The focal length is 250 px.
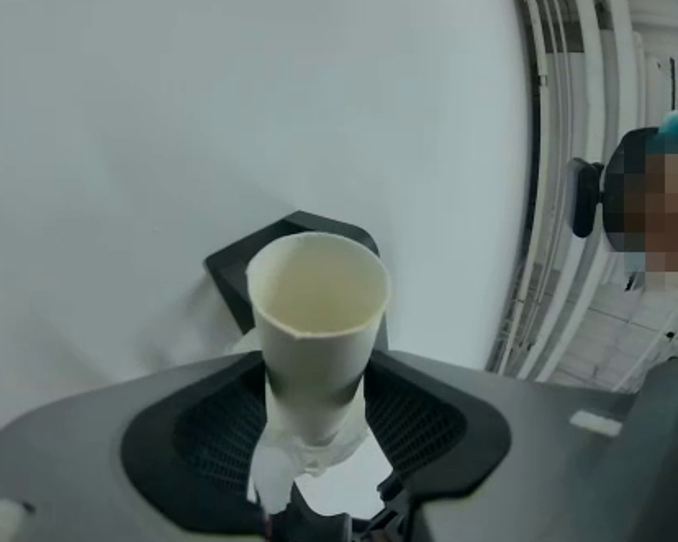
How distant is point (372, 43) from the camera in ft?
0.757

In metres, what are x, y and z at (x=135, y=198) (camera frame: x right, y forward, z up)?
(-0.149, 0.141, 0.049)

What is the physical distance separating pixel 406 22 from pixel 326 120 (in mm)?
243

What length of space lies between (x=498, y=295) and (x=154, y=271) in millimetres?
1617

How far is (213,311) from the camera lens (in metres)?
0.216

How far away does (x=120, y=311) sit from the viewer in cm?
15.8

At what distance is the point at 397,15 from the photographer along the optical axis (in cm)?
24.0

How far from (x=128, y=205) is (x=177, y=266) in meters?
0.062

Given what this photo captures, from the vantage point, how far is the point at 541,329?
5.496 ft

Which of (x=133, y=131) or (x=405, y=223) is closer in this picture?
(x=133, y=131)

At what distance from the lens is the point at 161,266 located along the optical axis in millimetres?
171

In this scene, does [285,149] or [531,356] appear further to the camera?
[531,356]

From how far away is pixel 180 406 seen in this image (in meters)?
0.055

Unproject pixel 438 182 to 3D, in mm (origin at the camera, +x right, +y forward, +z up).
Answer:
(188, 429, 161)

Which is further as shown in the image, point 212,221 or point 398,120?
point 398,120

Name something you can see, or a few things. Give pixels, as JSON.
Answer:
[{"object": "empty cardboard core", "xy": [318, 308]}]

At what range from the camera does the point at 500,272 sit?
1.167 metres

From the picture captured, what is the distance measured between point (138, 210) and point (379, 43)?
1.098 feet
